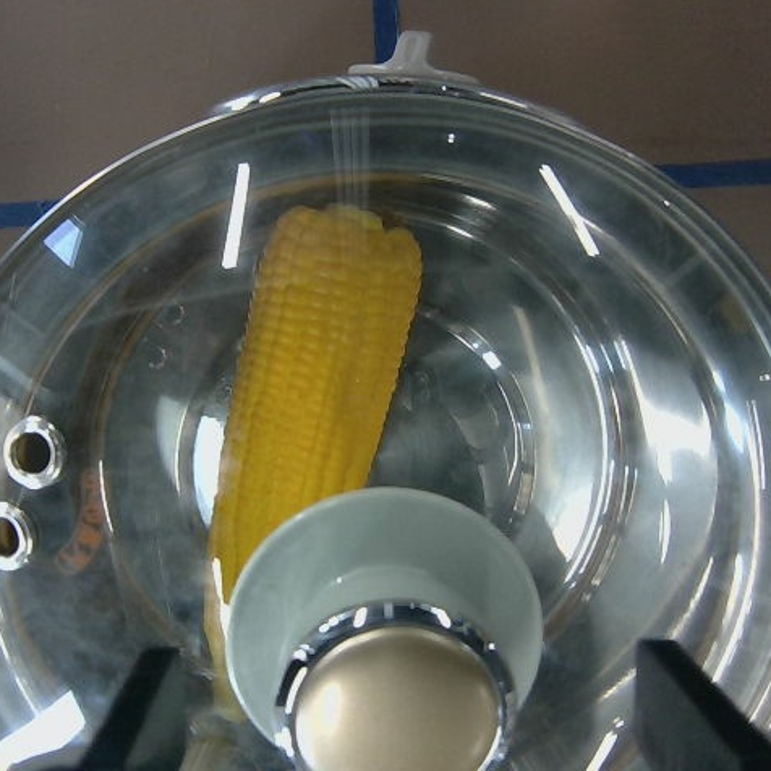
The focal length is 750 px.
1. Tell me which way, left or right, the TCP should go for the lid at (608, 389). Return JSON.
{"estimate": "right"}
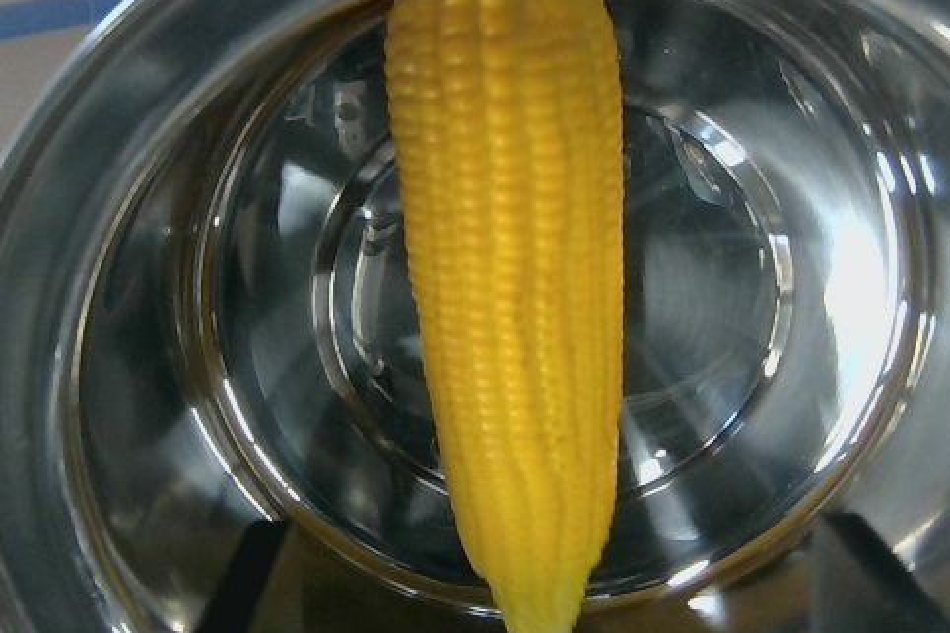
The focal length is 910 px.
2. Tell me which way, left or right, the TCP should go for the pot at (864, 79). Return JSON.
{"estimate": "right"}
